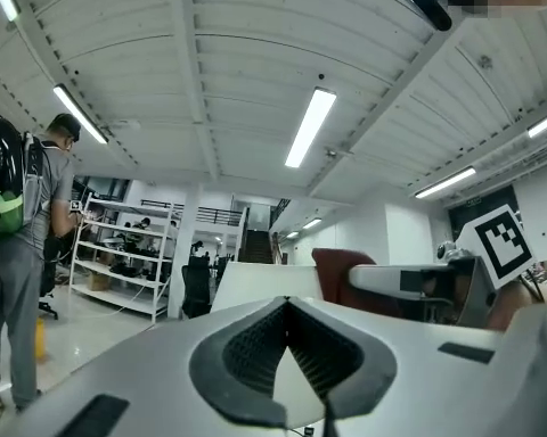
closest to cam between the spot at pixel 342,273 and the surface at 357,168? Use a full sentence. For the spot at pixel 342,273 versus the surface at 357,168, closer to the camera is the spot at pixel 342,273.
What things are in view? Gripper, table, marker, shelves, chairs, ceiling lights, stairs, people
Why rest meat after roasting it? Resting lets the juices settle so the meat stays moist when cut.
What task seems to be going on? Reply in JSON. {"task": "unclear; an empty gripper is held over a white surface"}
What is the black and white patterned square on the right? It is a printed fiducial marker, similar to a QR code.
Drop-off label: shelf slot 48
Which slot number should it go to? Slot 48
